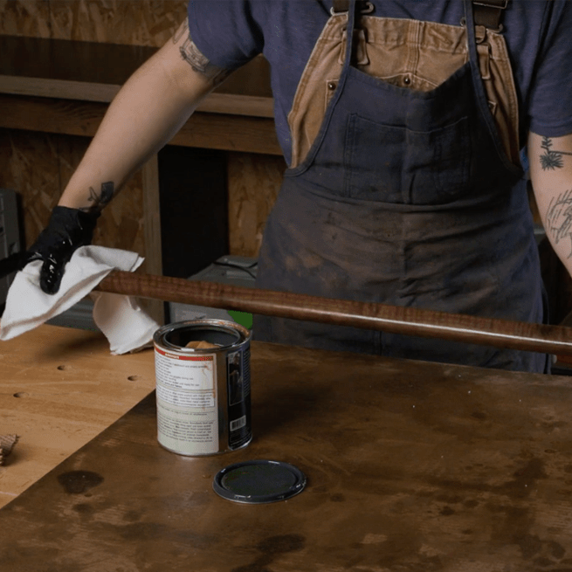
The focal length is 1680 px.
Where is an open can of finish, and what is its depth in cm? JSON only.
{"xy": [203, 386], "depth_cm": 196.3}
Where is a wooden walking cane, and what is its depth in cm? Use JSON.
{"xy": [477, 327], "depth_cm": 207.6}
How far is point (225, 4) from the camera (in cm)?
246.6
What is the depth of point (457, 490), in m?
1.94
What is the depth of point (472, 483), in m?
1.95
